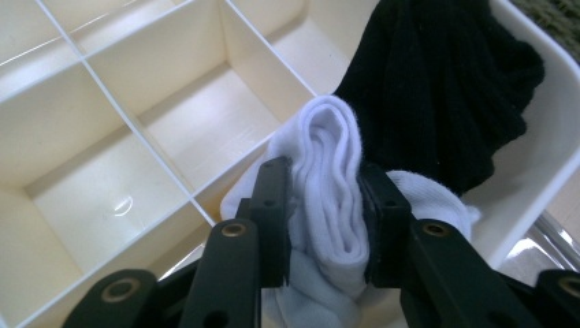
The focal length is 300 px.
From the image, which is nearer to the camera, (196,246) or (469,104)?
(469,104)

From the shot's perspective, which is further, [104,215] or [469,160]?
[104,215]

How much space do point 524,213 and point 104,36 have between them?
19.5 cm

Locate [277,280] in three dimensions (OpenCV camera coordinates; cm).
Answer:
(-0.3, 2.7, 6.7)

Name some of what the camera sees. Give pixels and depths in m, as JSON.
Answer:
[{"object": "folded white sock", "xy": [328, 198], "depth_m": 0.074}]

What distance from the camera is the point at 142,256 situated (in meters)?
0.107

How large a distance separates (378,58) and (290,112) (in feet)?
0.166

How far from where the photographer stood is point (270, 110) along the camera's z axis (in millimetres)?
156

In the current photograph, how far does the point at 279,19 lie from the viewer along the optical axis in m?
0.164

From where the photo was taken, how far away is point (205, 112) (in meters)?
0.151

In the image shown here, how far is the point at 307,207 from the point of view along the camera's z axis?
0.075m

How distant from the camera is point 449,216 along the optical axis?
7.1 centimetres

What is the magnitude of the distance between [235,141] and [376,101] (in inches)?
3.12

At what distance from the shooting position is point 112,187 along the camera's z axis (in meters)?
0.136

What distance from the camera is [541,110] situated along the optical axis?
100mm

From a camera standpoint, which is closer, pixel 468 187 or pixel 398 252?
pixel 398 252

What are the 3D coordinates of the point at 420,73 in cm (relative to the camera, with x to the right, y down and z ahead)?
(4.0, -2.8, 9.0)

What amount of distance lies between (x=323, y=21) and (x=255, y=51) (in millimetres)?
62
